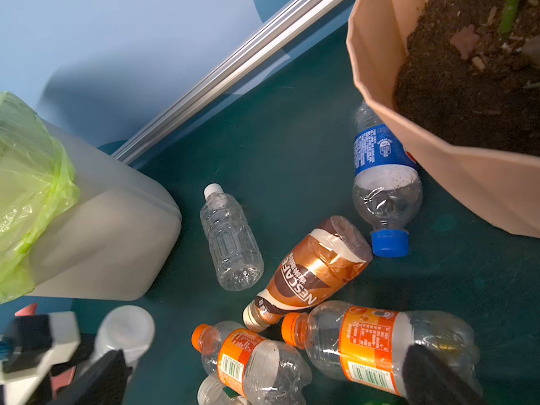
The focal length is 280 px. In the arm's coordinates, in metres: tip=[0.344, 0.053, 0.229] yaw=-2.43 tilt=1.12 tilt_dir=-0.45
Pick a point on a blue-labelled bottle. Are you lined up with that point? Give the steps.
Blue-labelled bottle: at (384, 178)
Going straight down, the gripper lands at: (392, 365)
Offset right in the picture ≈ 0.026 m, after correcting for the viewing angle (in raw pixels, the point is left of the landing spot)
Offset up in the picture ≈ 0.140 m
Picture right, in the arm's axes = (cos(yaw), sin(yaw)) = (cos(-2.43), sin(-2.43)) = (-0.757, -0.653)
Picture up, in the arm's axes = (-sin(yaw), cos(yaw)) = (0.653, -0.757)
Move = offset right × picture right + offset up × picture up = 0.026 × (-0.757, -0.653) + 0.140 × (0.653, -0.757) = (0.072, -0.123) m
New position = tip + move = (0.344, 0.053) + (0.072, -0.123) = (0.416, -0.070) m
Distance to move = √(0.072² + (-0.123)²) = 0.143 m
Lined up (within 0.02 m)? 0.143 ≥ 0.02, so no
